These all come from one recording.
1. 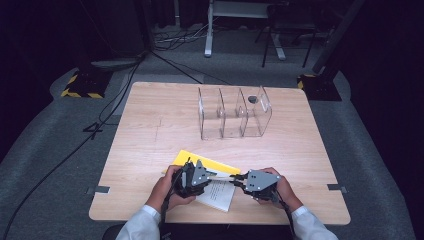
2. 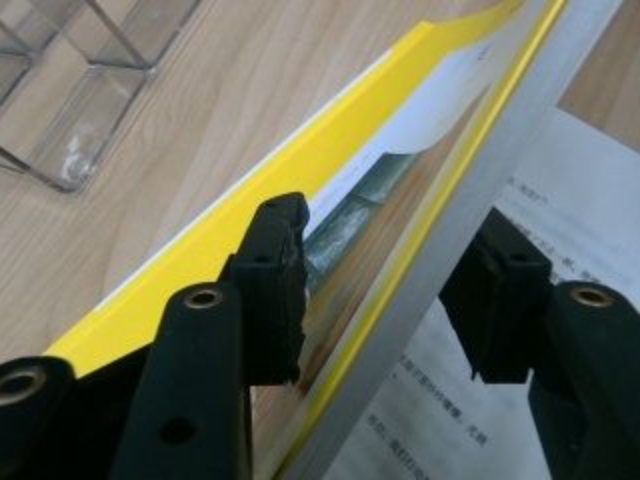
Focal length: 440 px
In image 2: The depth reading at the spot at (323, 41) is 22.2 cm.
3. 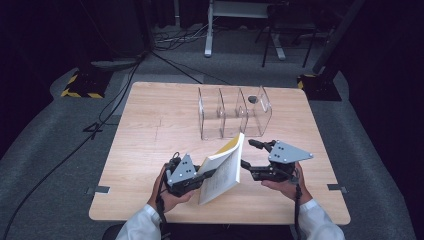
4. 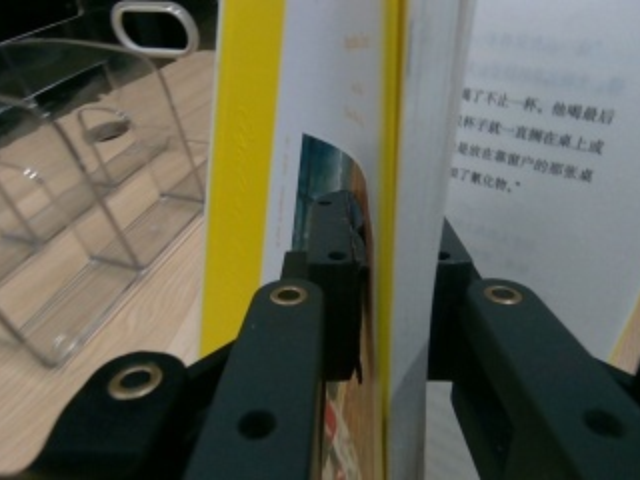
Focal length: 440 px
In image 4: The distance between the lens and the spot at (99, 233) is 34.8 cm.
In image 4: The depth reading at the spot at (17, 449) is 22.4 cm.
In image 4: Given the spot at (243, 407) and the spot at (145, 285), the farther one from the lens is the spot at (145, 285).
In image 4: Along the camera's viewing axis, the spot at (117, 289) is 29.8 cm out.
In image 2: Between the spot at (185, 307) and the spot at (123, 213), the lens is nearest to the spot at (185, 307).
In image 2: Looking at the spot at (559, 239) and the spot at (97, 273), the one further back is the spot at (97, 273).
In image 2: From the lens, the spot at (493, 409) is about 12.8 cm away.
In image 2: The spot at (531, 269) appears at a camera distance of 7.2 cm.
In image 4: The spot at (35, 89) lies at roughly 35.0 cm from the camera.
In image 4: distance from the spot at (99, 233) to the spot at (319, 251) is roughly 31.2 cm
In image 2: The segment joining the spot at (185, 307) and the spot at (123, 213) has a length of 15.5 cm.
